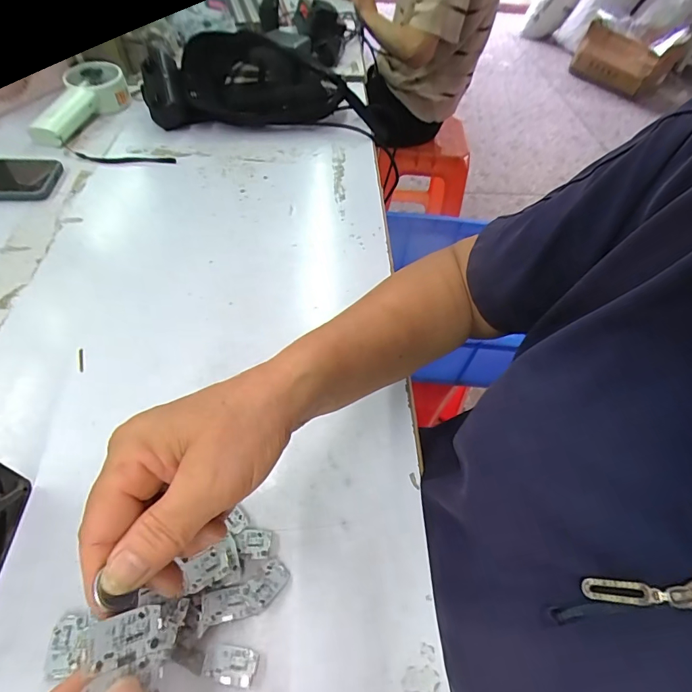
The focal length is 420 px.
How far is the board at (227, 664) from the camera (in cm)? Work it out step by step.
Endpoints: (202, 666), (258, 666)
Physical span ~ 3.3 cm
Span in pixels = 258 - 202 = 56 px
Depth = focal length * physical span / span in pixels = 420 * 3.3 / 56 = 24.8 cm
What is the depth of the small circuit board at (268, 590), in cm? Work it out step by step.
Endpoints: (286, 566), (249, 607)
Physical span ~ 3.5 cm
Span in pixels = sqrt((286 - 249)**2 + (607 - 566)**2) = 55 px
Depth = focal length * physical span / span in pixels = 420 * 3.5 / 55 = 26.7 cm
